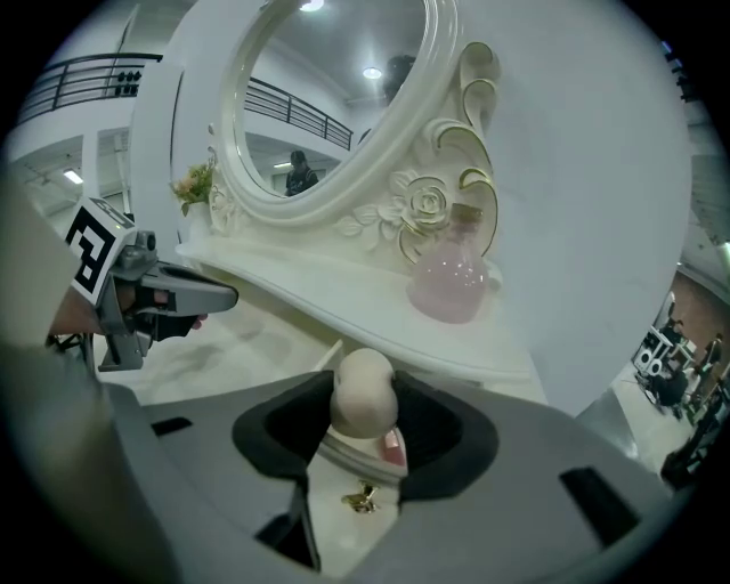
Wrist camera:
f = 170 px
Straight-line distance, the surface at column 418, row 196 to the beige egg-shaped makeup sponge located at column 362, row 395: 19.5 cm.
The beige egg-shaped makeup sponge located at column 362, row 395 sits 8.3 cm from the camera.
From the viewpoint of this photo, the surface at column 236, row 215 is 33.9 cm away.
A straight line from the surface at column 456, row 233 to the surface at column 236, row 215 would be 45.6 cm long.
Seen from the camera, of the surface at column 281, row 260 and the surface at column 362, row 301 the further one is the surface at column 281, row 260.
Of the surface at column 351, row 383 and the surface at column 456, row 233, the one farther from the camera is the surface at column 456, row 233.
